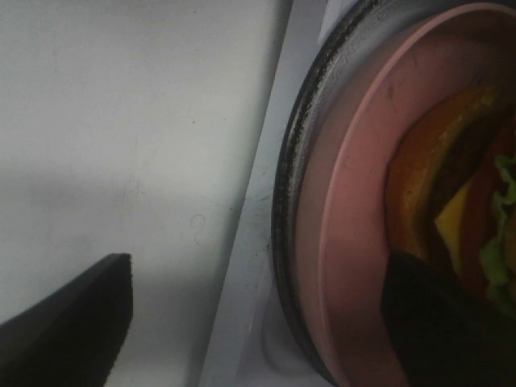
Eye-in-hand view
Q: Along the gripper's pointing direction, would the pink plate at (339, 243) lie beyond a 0.1 m advance? Answer yes or no.
A: No
Q: Given the gripper's current pointing direction, how far ahead of the fingertips is the turntable at (286, 218)?
A: About 0.048 m along the axis.
Q: gap between jaw tips and the burger at (459, 210)?
A: Estimated at 0.091 m.
Q: Q: lateral offset of the pink plate at (339, 243) from the end effector's fingertips.
A: For the pink plate at (339, 243): 0.039 m to the right.
Q: How far do I need to slide sideways to line up with the turntable at (286, 218)?
A: Looks like 0.013 m to the right.
